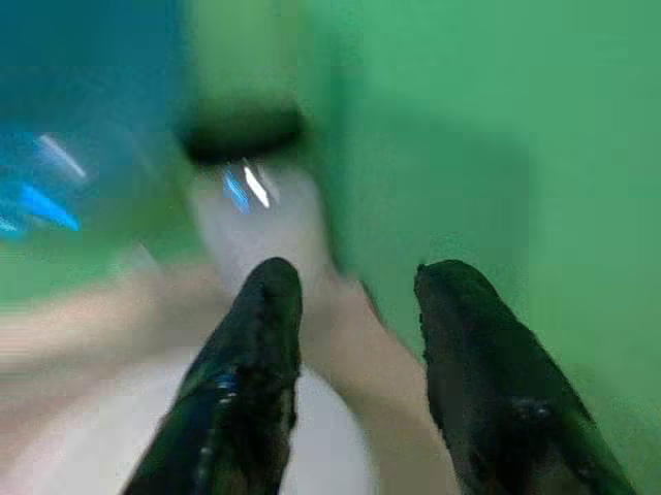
Query: I want to know how far pixel <551, 364> is from pixel <517, 329>. Report lengths in cm.
Result: 0.7 centimetres
Query: Which is closer: pixel <551, 364>, pixel <431, 325>?
Result: pixel <551, 364>
Query: From the viewpoint of this shot, is pixel <517, 329> under 12 centimetres away? Answer yes or no.
Result: yes
